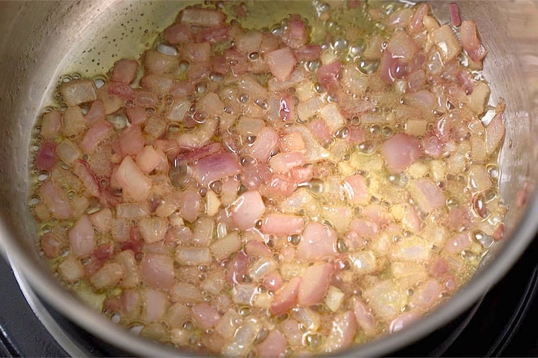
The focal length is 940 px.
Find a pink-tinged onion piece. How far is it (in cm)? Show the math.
Location: (216, 168)
Opposite edges: (193, 174), (238, 162)
Apparent size = sqrt((238 - 193)^2 + (174 - 162)^2) = 47 px
Actual size ≈ 1.5 cm
Depth = focal length * actual size / apparent size = 940 * 1.5 / 47 = 30.0 cm
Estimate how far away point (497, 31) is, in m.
0.318
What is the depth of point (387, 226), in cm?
29.8
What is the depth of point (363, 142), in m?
0.311
